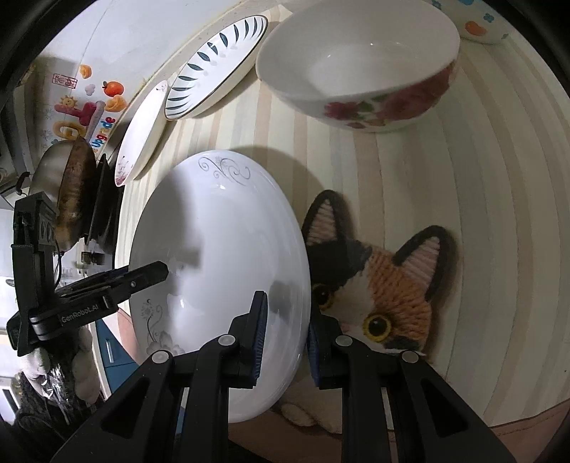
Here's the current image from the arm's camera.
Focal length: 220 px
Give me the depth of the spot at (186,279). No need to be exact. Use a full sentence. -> The spot at (186,279) appears at a camera distance of 19 centimetres.
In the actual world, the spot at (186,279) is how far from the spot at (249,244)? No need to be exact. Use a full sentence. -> The actual distance between the spot at (186,279) and the spot at (249,244) is close to 9 centimetres.
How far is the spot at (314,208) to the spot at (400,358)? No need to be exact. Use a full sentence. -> The segment joining the spot at (314,208) and the spot at (400,358) has a length of 10 centimetres.
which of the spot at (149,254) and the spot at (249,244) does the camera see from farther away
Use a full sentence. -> Ranking the spot at (149,254) and the spot at (249,244) by depth, the farther comes out as the spot at (149,254).
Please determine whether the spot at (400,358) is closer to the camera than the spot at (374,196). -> yes
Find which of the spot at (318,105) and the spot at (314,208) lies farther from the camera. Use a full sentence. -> Seen from the camera, of the spot at (318,105) and the spot at (314,208) the further one is the spot at (314,208).
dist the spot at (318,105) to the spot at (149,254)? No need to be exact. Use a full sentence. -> Measured in 3D, the distance from the spot at (318,105) to the spot at (149,254) is 21 centimetres.
